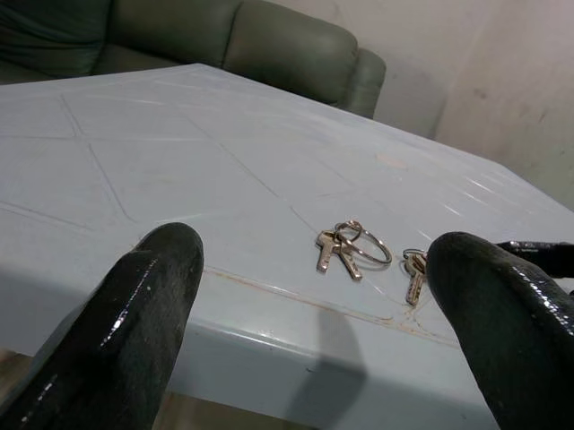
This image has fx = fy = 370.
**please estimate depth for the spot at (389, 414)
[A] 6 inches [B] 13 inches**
A

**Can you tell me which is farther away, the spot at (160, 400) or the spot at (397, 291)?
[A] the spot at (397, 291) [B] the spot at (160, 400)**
A

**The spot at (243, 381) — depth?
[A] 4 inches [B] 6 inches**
B

